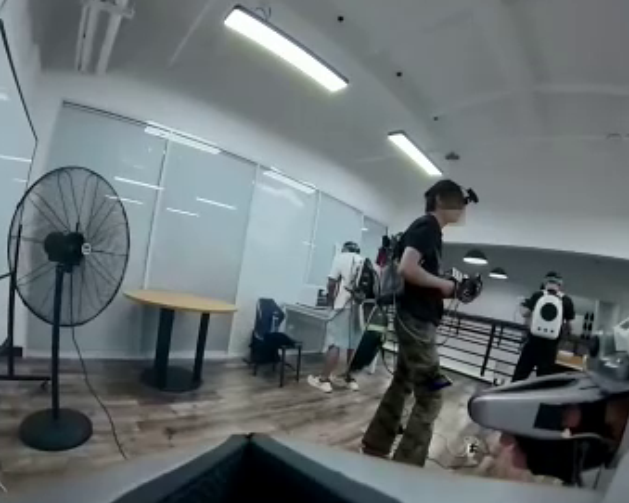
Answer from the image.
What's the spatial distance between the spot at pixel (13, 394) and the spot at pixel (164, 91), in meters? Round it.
3.07 meters
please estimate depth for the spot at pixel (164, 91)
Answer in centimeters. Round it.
252 centimeters
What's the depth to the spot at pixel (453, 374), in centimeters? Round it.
432 centimeters
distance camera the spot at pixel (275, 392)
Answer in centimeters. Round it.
236 centimeters
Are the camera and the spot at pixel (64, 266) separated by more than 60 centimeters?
yes
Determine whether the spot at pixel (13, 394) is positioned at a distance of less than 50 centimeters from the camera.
no
